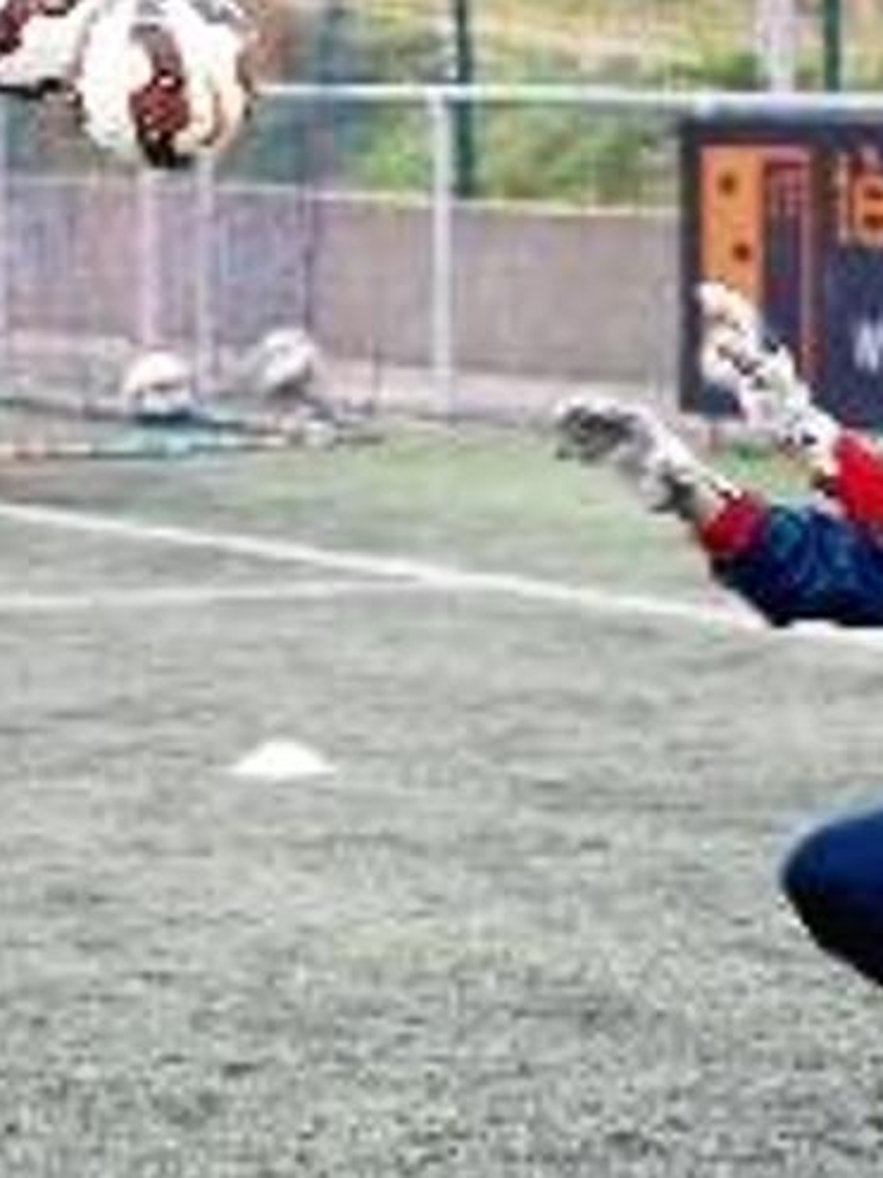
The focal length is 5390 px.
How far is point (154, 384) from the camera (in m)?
22.062
